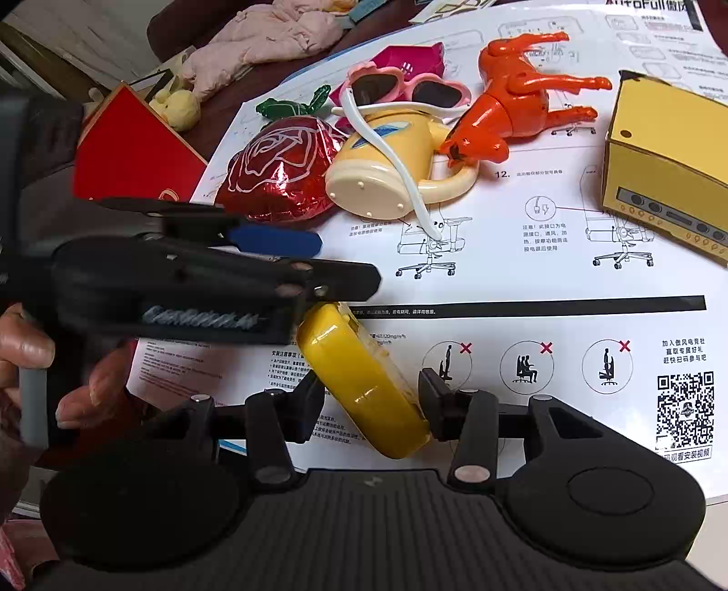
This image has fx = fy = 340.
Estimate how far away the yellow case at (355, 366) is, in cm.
12.7
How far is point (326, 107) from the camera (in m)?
0.369
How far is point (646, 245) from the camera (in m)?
0.157
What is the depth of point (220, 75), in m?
0.696
